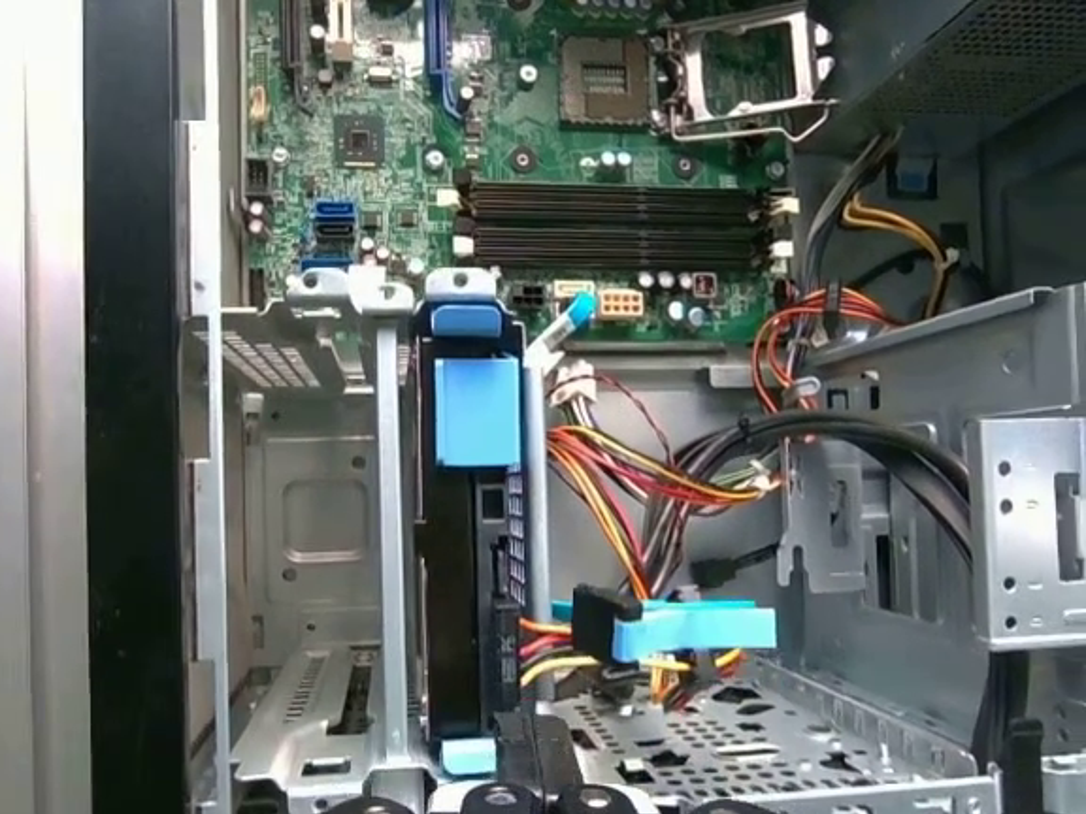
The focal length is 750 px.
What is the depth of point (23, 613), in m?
0.316
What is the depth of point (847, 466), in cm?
29.6
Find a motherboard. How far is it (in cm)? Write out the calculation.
Position in the image: (434, 132)
Opposite edges: (246, 173), (789, 173)
Apparent span = 789 − 246 = 543 px
True span ≈ 24.1 cm
Depth = focal length × true span ÷ apparent span = 750 × 24.1 ÷ 543 = 33.3 cm
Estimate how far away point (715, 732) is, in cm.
25.3
